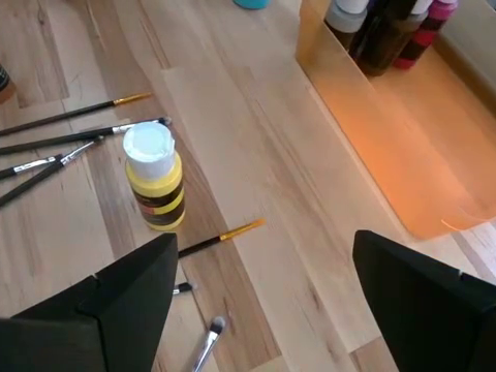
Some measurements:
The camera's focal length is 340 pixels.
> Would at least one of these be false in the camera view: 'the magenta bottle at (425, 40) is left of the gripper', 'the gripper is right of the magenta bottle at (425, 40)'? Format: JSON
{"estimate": "yes"}
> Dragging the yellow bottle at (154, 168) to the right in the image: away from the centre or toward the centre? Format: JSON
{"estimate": "toward the centre"}
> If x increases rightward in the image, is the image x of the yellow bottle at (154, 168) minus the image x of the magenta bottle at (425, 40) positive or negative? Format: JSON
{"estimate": "negative"}
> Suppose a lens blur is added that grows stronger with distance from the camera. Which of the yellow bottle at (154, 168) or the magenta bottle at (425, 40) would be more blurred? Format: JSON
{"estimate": "the magenta bottle"}
